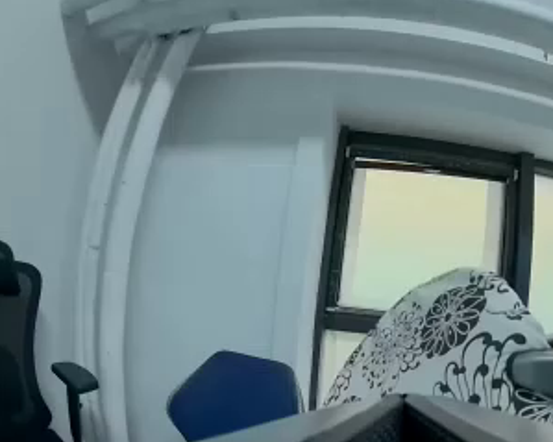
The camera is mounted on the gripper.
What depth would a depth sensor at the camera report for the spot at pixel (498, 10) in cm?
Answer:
59.7 cm
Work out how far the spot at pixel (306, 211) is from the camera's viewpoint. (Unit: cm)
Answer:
101.3 cm
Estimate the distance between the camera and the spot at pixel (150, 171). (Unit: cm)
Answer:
133.3 cm
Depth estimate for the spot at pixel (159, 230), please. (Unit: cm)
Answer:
124.7 cm
